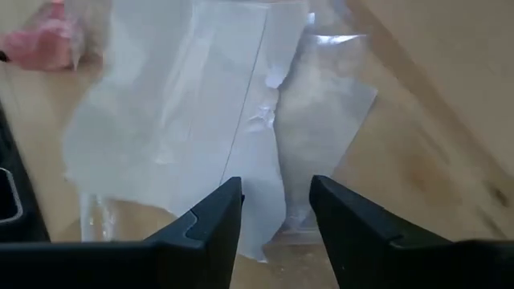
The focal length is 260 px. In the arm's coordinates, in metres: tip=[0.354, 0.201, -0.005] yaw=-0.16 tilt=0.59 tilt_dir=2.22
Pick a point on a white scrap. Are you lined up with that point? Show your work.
White scrap: at (173, 120)
Going straight down, the gripper lands at: (285, 188)
Error right in the picture: about -0.061 m
Error up in the picture: about 0.033 m
Picture right, in the arm's axes = (cos(yaw), sin(yaw)) = (cos(-0.16), sin(-0.16)) = (0.987, -0.159)
Picture up, in the arm's axes = (-sin(yaw), cos(yaw)) = (0.159, 0.987)
Move = error right * picture right + error up * picture up = -0.061 * (0.987, -0.159) + 0.033 * (0.159, 0.987) = (-0.055, 0.042) m
Target = tip + move = (0.354, 0.201) + (-0.055, 0.042) = (0.299, 0.243) m
Length of the move = sqrt((-0.055)^2 + 0.042^2) = 0.069 m
Lined up (within 0.02 m)? 0.069 >= 0.02, so no
